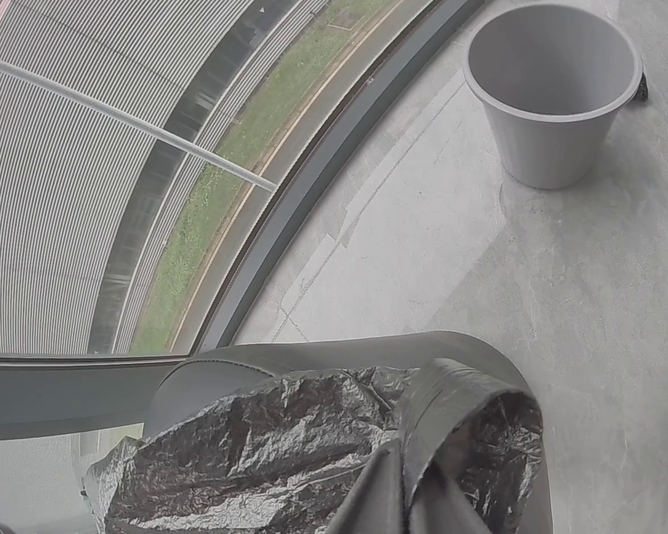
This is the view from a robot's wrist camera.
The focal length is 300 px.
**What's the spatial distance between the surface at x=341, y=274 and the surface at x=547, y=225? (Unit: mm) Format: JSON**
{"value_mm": 418}

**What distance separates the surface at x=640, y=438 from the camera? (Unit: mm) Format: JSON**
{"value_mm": 262}

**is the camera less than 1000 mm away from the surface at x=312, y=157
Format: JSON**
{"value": true}

